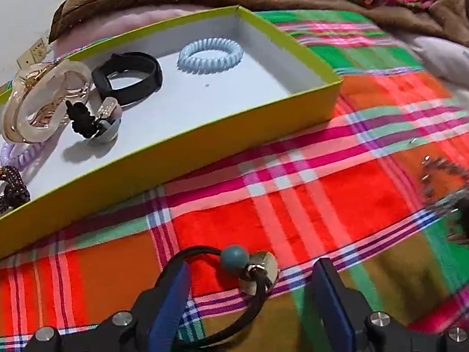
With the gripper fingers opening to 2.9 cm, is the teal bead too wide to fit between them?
No.
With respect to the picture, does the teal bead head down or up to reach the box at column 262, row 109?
Up.
